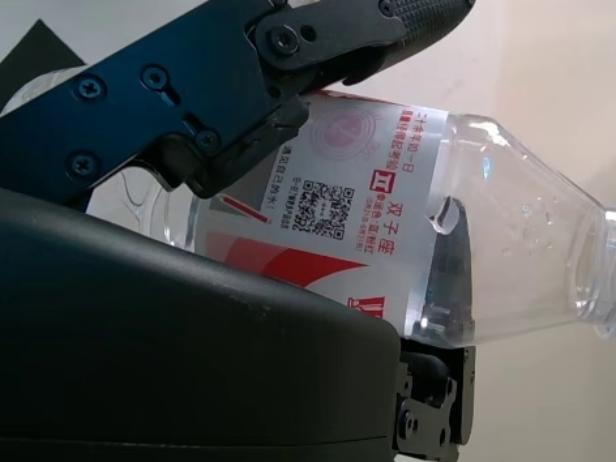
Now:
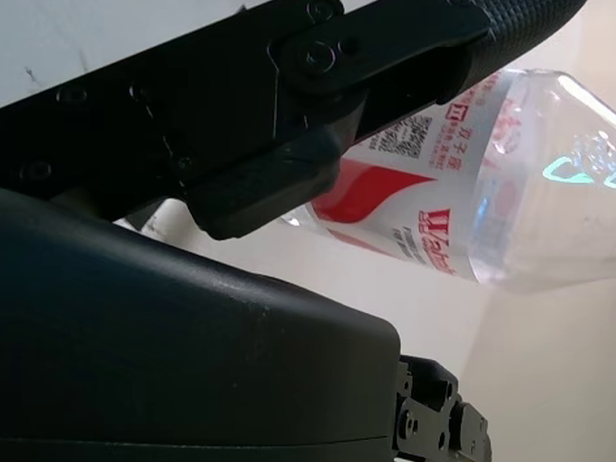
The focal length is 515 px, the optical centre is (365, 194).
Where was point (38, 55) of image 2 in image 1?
out of view
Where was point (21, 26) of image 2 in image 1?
out of view
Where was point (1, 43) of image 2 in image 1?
out of view
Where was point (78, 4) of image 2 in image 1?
out of view
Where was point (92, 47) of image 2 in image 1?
out of view
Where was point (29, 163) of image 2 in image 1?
on the gripper
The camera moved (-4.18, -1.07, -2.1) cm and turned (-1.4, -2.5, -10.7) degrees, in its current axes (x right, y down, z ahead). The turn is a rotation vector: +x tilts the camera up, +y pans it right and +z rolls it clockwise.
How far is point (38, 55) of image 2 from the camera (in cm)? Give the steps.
Match in image 1: out of view, so can't triangulate
Estimated depth: about 13.8 cm
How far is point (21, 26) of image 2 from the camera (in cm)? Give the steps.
Match in image 1: out of view, so can't triangulate
Estimated depth: about 13.2 cm
